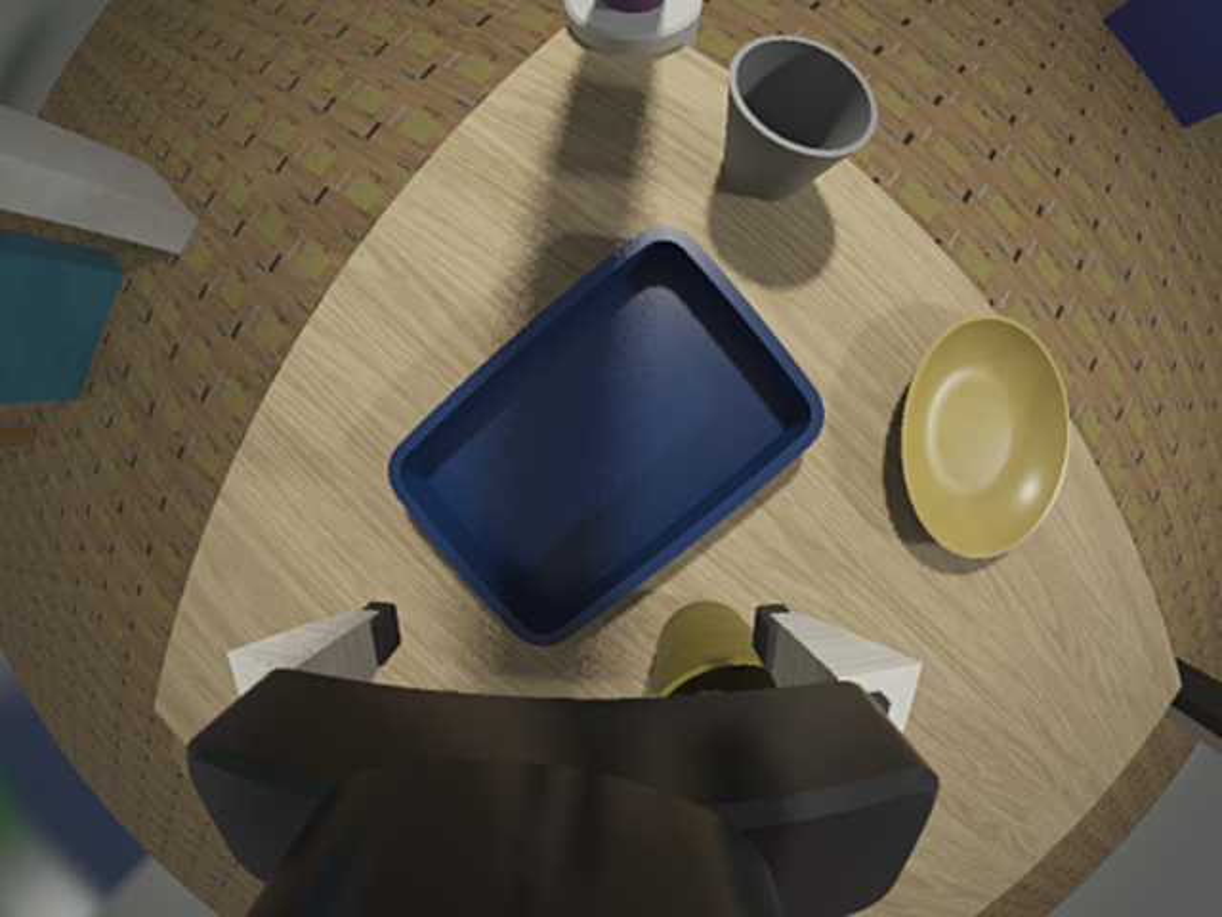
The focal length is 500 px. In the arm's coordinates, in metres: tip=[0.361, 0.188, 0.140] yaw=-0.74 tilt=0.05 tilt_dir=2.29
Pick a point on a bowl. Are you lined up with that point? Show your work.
Bowl: at (984, 436)
Going straight down, the gripper lands at: (602, 515)
Gap right in the picture ≈ 0.248 m
Gap up in the picture ≈ 0.047 m
Picture right, in the arm's axes = (cos(yaw), sin(yaw)) = (cos(-0.74), sin(-0.74)) = (0.738, -0.674)
Picture up, in the arm's axes = (-sin(yaw), cos(yaw)) = (0.674, 0.738)
Move = gap right × picture right + gap up × picture up = 0.248 × (0.738, -0.674) + 0.047 × (0.674, 0.738) = (0.215, -0.132) m
New position = tip + move = (0.361, 0.188) + (0.215, -0.132) = (0.576, 0.056) m
Distance to move = √(0.215² + (-0.132)²) = 0.252 m
Lined up (within 0.02 m)? 0.252 ≥ 0.02, so no
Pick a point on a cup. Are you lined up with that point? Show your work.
Cup: at (797, 109)
Going straight down, the gripper lands at: (602, 515)
Gap right in the picture ≈ 0.112 m
Gap up in the picture ≈ 0.232 m
Picture right, in the arm's axes = (cos(yaw), sin(yaw)) = (cos(-0.74), sin(-0.74)) = (0.738, -0.674)
Picture up, in the arm's axes = (-sin(yaw), cos(yaw)) = (0.674, 0.738)
Move = gap right × picture right + gap up × picture up = 0.112 × (0.738, -0.674) + 0.232 × (0.674, 0.738) = (0.239, 0.096) m
New position = tip + move = (0.361, 0.188) + (0.239, 0.096) = (0.600, 0.284) m
Distance to move = √(0.239² + 0.096²) = 0.258 m
Lined up (within 0.02 m)? 0.258 ≥ 0.02, so no
